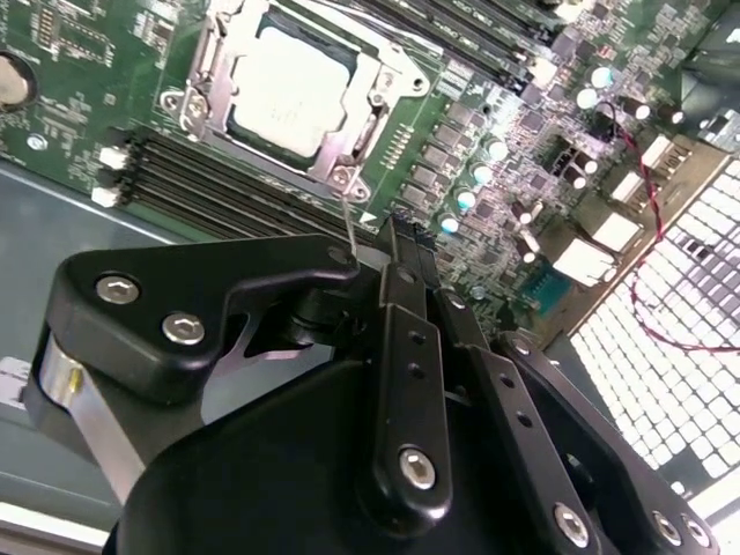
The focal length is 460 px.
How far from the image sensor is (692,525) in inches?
3.13

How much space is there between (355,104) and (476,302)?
12.4 cm

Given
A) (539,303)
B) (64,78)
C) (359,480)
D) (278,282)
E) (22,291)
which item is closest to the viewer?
(359,480)

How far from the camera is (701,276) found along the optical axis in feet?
0.54

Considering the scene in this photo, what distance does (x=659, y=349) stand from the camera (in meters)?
0.17

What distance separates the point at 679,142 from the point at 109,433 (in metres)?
0.23

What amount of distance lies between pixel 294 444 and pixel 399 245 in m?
0.08

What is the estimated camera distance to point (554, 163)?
0.20 m

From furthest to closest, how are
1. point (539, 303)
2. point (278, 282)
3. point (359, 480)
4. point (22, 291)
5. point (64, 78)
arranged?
point (539, 303) → point (64, 78) → point (22, 291) → point (278, 282) → point (359, 480)

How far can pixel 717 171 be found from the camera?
178mm

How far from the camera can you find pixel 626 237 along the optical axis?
0.656 ft

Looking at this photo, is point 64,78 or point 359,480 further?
point 64,78

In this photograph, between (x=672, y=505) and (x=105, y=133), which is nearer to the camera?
(x=672, y=505)

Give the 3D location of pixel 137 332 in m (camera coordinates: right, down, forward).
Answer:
(-0.034, 0.008, 0.068)

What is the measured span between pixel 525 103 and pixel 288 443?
0.606 ft

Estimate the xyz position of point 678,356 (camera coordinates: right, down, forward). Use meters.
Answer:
(0.109, 0.029, 0.160)

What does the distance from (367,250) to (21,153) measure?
19.1 centimetres

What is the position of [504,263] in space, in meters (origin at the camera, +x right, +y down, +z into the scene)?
(0.071, -0.006, 0.240)

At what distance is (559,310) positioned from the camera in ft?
0.76

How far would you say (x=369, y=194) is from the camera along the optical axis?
22.2 cm

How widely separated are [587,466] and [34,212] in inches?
9.18

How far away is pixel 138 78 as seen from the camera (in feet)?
0.65
